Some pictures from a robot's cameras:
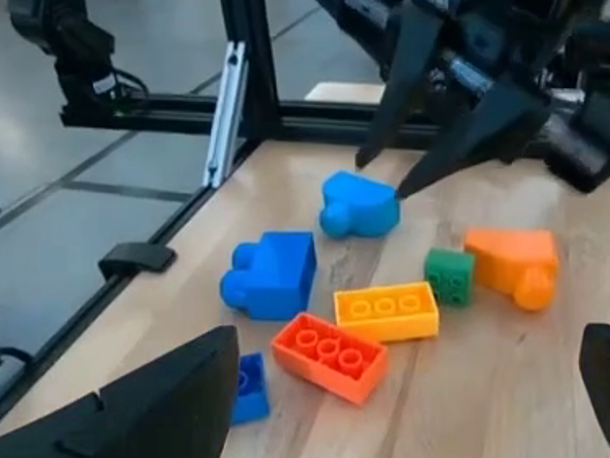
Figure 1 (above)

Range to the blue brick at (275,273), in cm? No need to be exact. 36 centimeters
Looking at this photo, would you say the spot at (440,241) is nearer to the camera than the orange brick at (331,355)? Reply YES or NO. NO
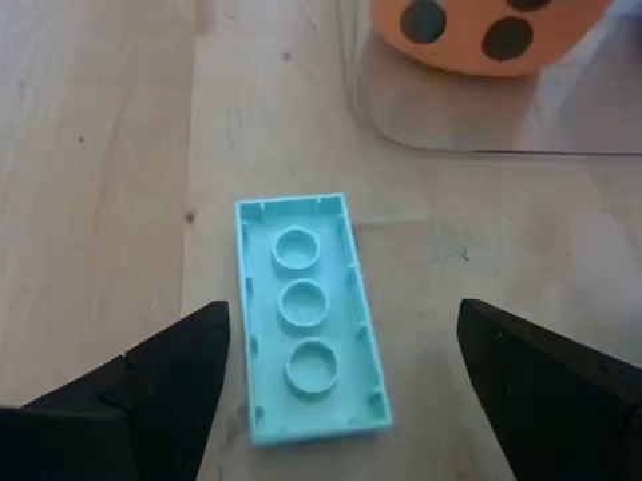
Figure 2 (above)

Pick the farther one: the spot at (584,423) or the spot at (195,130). the spot at (195,130)
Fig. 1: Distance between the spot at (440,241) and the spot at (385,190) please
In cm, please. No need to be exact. 6 centimeters
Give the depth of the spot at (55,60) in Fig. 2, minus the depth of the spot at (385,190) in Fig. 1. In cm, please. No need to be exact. -27 centimeters
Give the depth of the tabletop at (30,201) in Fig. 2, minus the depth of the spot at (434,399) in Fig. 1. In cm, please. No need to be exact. -16 centimeters
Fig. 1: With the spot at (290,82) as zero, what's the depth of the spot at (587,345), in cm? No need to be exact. -285 centimeters
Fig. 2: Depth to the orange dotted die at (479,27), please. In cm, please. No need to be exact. 15 centimeters
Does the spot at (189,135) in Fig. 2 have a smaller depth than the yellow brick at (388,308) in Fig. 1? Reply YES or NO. YES
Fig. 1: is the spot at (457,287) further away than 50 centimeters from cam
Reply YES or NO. NO
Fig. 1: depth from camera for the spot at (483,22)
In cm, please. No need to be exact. 26 centimeters
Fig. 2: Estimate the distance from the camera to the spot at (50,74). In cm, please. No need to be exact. 16 centimeters
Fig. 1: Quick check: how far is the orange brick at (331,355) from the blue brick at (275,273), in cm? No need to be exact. 8 centimeters
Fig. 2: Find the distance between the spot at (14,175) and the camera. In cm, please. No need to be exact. 13 centimeters
